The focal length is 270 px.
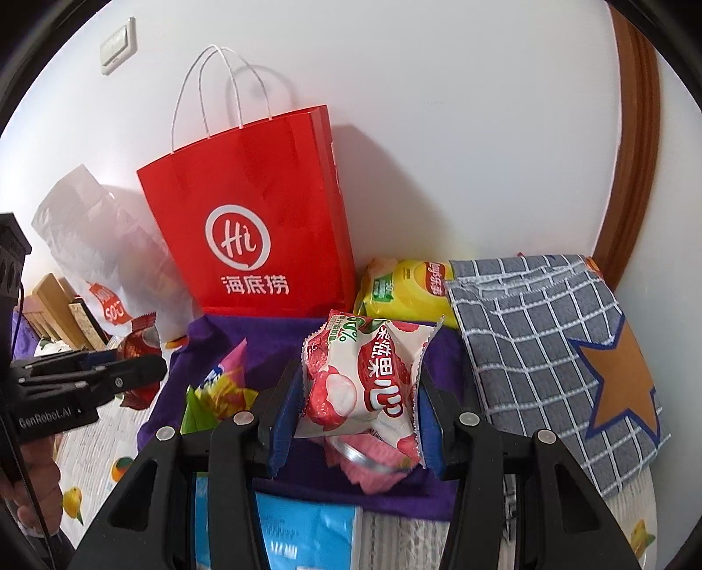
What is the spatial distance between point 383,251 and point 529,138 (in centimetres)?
27.9

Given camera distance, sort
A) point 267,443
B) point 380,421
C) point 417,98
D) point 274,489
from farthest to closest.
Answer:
point 417,98 > point 274,489 > point 380,421 > point 267,443

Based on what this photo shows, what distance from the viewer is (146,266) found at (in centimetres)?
30.1

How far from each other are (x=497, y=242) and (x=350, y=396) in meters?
0.379

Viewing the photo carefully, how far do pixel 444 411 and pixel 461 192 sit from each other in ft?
1.088

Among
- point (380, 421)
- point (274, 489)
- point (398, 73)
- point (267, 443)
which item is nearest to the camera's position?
point (267, 443)

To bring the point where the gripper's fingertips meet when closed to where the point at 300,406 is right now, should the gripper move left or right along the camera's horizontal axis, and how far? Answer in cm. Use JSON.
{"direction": "left", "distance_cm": 2.3}

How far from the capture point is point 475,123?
264 millimetres

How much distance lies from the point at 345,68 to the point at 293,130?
14.2 cm

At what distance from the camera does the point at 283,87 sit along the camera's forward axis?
24.6 cm

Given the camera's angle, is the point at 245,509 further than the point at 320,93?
No

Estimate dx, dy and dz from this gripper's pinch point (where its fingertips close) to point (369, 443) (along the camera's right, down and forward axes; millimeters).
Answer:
(9, 76, 58)

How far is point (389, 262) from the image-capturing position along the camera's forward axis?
381 mm

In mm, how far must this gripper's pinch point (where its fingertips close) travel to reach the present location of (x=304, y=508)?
124

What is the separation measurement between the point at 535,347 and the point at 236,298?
0.380 metres

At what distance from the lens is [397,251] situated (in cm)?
39.5

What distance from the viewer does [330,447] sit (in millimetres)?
204

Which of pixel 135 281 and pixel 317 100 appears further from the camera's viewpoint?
pixel 135 281

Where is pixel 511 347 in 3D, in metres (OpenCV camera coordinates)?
(0.175, 0.056, 0.266)

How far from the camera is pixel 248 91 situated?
0.803 feet

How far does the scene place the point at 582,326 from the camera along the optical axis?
0.257m

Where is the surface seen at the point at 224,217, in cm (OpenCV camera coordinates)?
(-13.9, -8.5, 25.4)

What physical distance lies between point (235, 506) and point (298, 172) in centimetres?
23.4

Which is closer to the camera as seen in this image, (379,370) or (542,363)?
(379,370)

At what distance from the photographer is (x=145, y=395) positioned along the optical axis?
0.122 metres

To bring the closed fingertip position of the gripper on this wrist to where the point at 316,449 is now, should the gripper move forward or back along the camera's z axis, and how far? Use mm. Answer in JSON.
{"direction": "forward", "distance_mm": 102}

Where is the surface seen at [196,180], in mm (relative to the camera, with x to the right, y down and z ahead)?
(-164, -121, 224)
